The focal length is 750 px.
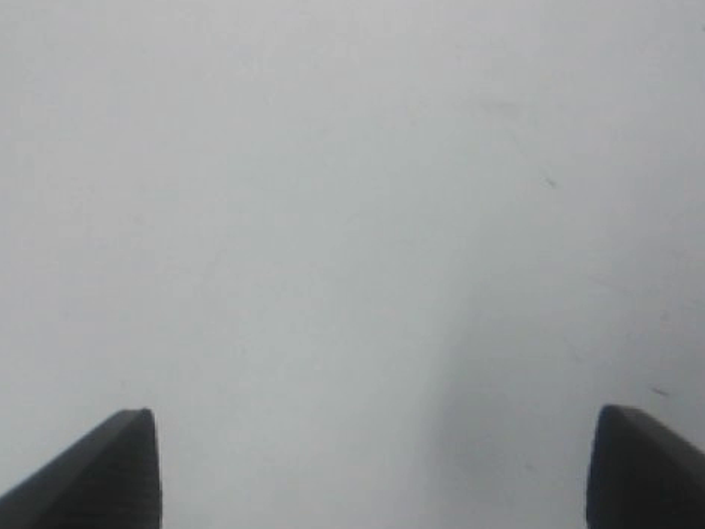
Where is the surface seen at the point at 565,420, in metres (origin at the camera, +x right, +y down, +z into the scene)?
(0.073, 0.053, 0.256)

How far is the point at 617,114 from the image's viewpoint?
0.271m

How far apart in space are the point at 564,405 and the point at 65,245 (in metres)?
0.199

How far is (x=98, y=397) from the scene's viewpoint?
0.942 feet

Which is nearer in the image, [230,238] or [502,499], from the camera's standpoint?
[502,499]

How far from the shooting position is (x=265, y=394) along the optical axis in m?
0.275

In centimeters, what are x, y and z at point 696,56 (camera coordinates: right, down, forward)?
(12.4, -7.5, 27.0)

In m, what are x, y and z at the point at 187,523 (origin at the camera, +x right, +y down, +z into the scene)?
(-0.059, 0.093, 0.273)

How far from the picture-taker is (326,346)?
0.275 m

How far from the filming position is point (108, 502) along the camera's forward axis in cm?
10.0

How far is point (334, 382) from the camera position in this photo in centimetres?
27.2

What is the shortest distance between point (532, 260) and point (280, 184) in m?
0.099

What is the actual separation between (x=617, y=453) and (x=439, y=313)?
0.535 ft

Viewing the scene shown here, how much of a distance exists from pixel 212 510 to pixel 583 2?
0.231 metres

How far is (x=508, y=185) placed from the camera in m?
0.274

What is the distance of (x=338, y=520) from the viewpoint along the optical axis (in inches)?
10.38

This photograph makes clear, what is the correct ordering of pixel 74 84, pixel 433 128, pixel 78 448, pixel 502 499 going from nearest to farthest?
pixel 78 448 → pixel 502 499 → pixel 433 128 → pixel 74 84

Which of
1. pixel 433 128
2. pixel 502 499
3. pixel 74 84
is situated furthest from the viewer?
pixel 74 84

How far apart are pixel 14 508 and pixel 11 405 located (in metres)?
0.228

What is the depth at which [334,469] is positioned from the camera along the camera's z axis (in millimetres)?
267

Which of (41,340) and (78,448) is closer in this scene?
(78,448)

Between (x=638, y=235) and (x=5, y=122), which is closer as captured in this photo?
(x=638, y=235)

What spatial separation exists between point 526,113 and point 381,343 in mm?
101
